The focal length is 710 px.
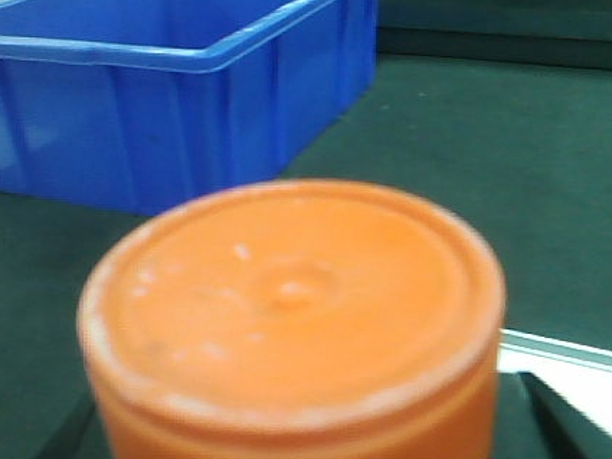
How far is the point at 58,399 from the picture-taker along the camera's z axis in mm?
473

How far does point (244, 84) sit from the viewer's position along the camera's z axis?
637 millimetres

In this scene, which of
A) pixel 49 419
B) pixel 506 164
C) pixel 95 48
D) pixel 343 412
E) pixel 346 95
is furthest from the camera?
pixel 346 95

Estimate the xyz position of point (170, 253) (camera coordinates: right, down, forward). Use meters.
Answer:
(-0.017, 0.003, 0.087)

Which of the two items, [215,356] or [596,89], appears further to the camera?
[596,89]

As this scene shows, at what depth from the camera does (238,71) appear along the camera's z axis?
62.0cm

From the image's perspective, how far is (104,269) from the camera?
8.8cm

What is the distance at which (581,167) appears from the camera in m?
0.741

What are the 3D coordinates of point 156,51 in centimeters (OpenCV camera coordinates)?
(-12.2, -14.6, 58.1)

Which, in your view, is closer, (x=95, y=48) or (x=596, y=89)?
(x=95, y=48)

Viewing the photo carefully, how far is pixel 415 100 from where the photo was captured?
927 mm

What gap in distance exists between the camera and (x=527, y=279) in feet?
1.872

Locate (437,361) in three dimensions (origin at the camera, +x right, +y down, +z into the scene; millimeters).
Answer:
(13, 13, 70)

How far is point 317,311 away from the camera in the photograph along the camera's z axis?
78 mm

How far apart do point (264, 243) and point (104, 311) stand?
0.020 meters

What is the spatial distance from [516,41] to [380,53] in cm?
20.1

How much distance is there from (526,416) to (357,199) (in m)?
0.035

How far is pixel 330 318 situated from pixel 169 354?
17mm

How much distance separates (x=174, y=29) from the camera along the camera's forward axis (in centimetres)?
101.7

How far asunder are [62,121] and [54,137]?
2.4 cm

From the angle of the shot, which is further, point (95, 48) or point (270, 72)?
point (270, 72)

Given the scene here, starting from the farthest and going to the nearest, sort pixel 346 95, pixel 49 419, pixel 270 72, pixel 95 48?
1. pixel 346 95
2. pixel 270 72
3. pixel 95 48
4. pixel 49 419

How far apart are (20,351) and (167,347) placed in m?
0.489
